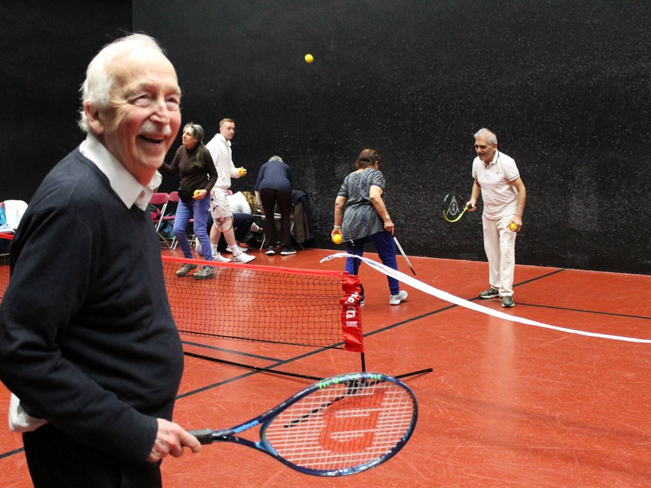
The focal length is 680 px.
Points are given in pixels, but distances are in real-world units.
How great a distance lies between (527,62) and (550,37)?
41 centimetres

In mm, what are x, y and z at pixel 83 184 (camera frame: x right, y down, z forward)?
(-487, -121, 1361)

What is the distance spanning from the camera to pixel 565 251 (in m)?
8.92

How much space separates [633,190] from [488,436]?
18.8ft

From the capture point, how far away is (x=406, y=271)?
9.09 m

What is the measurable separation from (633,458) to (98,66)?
3.09 meters

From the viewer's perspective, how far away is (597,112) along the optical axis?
8.48 meters

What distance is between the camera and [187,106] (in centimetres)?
1303

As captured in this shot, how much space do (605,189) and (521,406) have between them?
17.3 ft

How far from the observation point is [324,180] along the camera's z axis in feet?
37.3

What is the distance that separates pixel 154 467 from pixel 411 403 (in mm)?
778

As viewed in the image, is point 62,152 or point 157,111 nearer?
point 157,111

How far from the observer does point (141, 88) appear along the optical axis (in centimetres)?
144

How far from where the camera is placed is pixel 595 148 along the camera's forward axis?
851cm

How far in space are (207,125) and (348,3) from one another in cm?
369

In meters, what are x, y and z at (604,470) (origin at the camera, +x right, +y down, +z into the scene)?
(1.31, 1.07, 3.22)

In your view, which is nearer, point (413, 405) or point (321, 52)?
point (413, 405)

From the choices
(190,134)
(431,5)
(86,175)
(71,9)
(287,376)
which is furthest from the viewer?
(71,9)

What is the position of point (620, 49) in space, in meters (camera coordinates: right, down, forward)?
(3.54, -2.35, 8.25)

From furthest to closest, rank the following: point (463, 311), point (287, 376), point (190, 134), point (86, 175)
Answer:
point (190, 134) > point (463, 311) > point (287, 376) > point (86, 175)

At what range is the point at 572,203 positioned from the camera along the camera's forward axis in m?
8.78

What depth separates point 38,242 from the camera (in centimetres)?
130

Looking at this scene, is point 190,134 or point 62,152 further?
point 62,152
